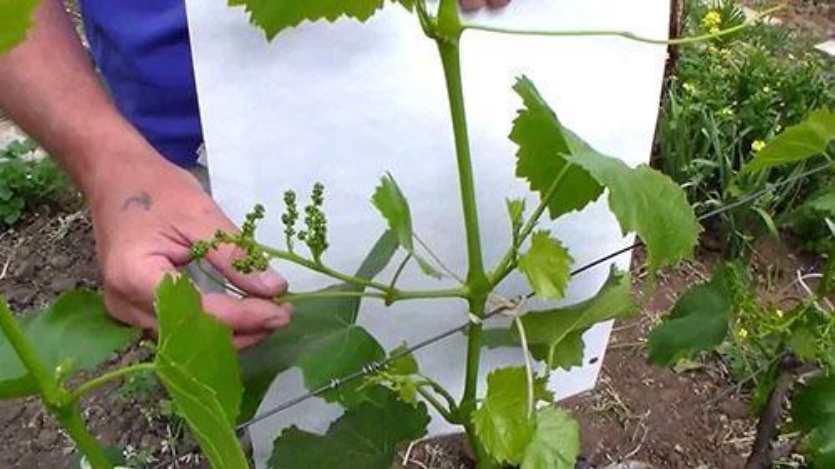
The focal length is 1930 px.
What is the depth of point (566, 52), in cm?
138.8
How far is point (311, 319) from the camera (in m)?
1.37
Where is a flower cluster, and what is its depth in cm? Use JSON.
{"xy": [316, 224], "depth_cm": 120.3}
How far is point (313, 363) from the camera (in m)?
1.34
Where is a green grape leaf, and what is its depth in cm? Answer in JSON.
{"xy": [597, 172], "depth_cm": 114.4}
